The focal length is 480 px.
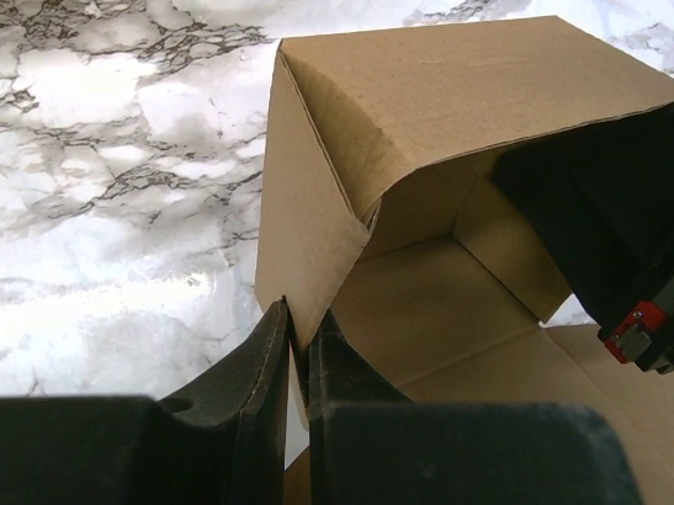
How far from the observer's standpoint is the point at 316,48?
0.116 m

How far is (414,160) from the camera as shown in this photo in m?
0.088

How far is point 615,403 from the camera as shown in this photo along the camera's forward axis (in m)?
0.171

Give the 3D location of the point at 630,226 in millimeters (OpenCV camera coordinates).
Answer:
(84, -8, 140)

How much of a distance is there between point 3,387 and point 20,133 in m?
0.120

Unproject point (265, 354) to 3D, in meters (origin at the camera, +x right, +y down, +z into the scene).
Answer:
(-0.015, 0.022, 0.102)

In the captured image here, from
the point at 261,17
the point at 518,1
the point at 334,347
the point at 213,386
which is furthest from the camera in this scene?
the point at 518,1

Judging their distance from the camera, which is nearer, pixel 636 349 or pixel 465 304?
pixel 636 349

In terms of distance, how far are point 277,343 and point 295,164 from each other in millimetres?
42

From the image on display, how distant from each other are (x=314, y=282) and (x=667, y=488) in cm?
13.5

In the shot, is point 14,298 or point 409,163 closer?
point 409,163

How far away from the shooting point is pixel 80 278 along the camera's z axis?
0.735 ft

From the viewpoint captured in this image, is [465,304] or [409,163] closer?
[409,163]

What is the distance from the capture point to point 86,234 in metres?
0.227

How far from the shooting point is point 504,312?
0.206 m

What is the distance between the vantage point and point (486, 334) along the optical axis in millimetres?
199

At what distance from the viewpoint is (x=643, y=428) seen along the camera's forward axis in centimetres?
16.4

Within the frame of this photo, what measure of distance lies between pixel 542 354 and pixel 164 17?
243 millimetres

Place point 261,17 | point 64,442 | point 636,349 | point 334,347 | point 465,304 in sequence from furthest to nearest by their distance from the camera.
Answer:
point 261,17
point 465,304
point 636,349
point 334,347
point 64,442

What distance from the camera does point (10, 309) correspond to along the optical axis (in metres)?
0.216

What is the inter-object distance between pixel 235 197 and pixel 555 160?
0.483 feet

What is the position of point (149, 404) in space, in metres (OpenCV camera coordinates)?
(-0.016, 0.013, 0.040)

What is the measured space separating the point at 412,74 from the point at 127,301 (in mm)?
177
